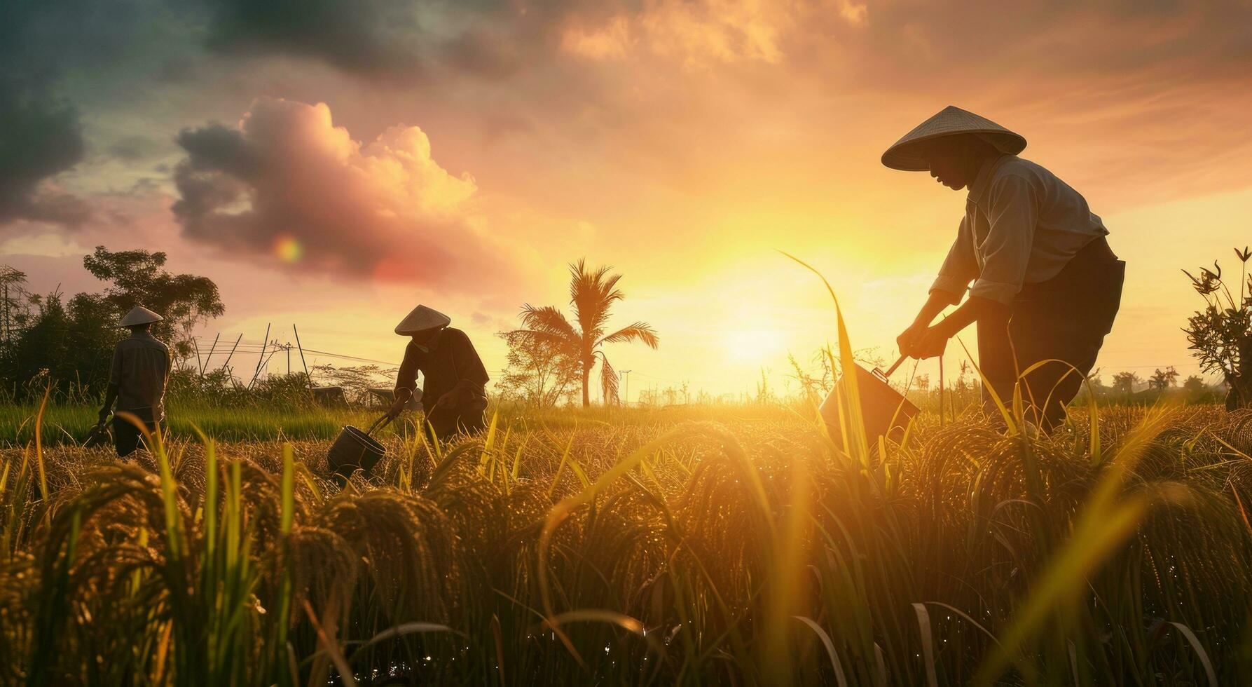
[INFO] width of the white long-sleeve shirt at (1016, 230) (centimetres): 51
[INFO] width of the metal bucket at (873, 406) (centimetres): 26
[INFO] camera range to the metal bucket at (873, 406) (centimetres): 232
